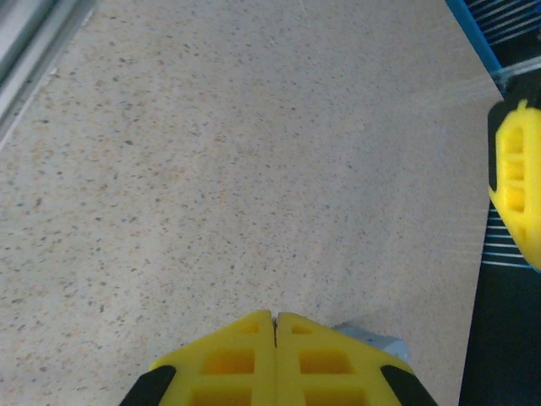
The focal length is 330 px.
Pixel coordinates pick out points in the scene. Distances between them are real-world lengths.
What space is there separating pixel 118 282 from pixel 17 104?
0.449ft

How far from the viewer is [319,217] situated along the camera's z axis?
37.4cm

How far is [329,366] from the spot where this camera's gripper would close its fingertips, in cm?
2.2

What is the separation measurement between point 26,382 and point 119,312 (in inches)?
2.58

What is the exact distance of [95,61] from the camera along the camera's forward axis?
0.240 meters

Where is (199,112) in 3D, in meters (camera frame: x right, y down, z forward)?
(-0.063, -0.083, 0.289)

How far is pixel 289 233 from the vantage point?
0.346 m

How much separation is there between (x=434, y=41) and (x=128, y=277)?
0.582 metres

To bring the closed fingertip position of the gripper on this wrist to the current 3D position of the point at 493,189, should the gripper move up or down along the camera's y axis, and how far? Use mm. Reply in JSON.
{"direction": "up", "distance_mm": 42}

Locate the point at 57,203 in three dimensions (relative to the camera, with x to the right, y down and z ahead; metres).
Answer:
(-0.146, -0.002, 0.224)

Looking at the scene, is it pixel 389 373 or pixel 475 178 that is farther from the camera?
pixel 475 178

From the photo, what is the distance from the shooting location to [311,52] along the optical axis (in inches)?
14.71

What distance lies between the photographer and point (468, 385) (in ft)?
1.902

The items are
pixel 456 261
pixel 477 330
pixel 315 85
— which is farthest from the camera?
pixel 477 330

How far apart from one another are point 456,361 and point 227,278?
0.480 m

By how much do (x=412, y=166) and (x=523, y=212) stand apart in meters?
0.384

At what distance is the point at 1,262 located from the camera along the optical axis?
20.5 cm

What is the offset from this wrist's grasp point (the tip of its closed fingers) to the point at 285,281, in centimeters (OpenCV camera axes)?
(1.2, 4.2, 24.7)

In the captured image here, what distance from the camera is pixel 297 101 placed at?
35.8 cm

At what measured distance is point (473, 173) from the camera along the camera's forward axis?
0.620 metres

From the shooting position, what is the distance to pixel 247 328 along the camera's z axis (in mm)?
81

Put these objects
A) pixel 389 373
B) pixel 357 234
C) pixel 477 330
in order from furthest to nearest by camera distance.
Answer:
pixel 477 330 > pixel 357 234 > pixel 389 373

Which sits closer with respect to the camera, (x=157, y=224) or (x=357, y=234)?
(x=157, y=224)

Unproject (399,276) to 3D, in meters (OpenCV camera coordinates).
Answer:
(0.179, 0.098, 0.463)

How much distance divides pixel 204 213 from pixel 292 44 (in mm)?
211

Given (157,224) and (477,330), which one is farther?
(477,330)

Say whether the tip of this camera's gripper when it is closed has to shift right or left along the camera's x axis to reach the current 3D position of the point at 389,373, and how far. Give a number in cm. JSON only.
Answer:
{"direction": "right", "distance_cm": 2.0}
